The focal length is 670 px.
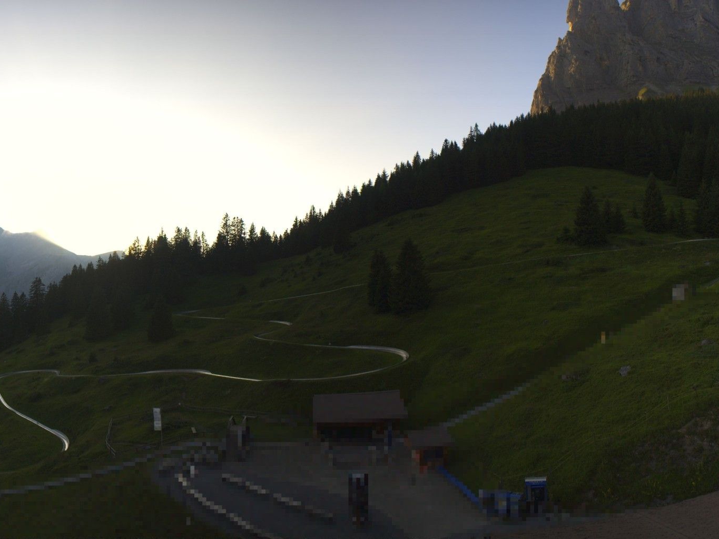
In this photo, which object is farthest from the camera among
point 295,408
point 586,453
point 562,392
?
point 295,408

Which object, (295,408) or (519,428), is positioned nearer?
(519,428)

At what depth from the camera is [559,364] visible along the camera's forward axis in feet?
188

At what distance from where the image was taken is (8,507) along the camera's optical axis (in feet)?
144

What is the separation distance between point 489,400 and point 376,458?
38.7ft

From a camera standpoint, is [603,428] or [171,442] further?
[171,442]

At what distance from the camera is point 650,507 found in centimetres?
3624

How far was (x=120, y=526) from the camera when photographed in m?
38.4

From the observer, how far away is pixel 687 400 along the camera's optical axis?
4322 cm

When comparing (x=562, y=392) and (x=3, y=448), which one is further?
(x=3, y=448)

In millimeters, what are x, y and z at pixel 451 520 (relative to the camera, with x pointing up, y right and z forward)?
(-13407, 4757, 36239)

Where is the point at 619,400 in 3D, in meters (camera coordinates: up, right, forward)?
(-8.80, 17.24, 46.78)

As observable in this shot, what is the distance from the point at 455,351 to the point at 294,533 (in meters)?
33.1

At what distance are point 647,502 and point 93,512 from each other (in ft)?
105

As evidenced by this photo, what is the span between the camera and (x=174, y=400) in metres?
68.2

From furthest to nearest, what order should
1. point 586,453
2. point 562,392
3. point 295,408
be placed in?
point 295,408, point 562,392, point 586,453

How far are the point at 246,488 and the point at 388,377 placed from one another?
23.3 m

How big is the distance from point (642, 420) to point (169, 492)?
29790mm

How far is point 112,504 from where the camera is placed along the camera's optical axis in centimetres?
4123

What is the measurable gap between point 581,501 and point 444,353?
28539 millimetres

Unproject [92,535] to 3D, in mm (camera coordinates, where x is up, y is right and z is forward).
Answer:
(-15743, -15806, 38176)

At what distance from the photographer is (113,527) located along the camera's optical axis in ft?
126

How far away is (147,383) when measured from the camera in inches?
2972
